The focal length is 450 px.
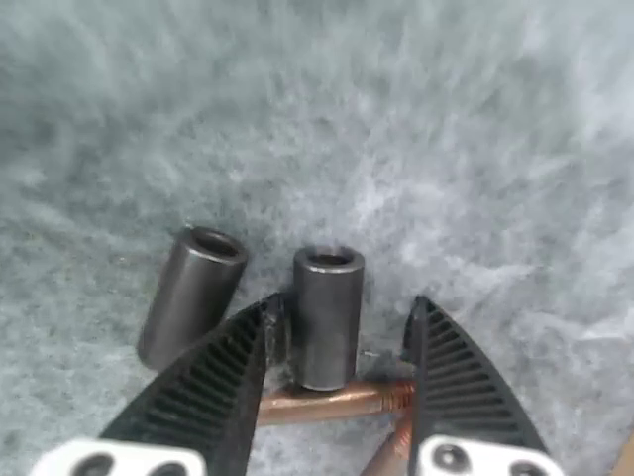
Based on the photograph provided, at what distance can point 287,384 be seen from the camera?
13.0cm

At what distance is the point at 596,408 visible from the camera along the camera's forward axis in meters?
0.140

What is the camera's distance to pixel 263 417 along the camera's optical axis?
0.126 m

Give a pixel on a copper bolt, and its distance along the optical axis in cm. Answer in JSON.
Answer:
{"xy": [332, 403], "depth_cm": 12.8}

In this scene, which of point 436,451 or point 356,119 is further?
point 356,119

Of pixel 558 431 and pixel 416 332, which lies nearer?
pixel 416 332

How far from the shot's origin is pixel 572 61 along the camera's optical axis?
108mm

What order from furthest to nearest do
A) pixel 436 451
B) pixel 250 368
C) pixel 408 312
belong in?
pixel 408 312, pixel 250 368, pixel 436 451

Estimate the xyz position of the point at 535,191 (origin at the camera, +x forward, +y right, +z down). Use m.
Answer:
(0.117, 0.055, -0.012)

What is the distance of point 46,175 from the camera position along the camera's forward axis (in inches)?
4.32

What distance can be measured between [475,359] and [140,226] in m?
0.088

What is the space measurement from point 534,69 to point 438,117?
0.025 m

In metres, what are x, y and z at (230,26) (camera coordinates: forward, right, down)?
(0.104, -0.022, -0.049)

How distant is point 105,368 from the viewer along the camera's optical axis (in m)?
0.126

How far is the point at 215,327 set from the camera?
0.358 feet

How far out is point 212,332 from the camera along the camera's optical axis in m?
0.107

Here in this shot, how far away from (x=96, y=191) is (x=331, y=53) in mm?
67

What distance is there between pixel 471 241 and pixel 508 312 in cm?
2.5
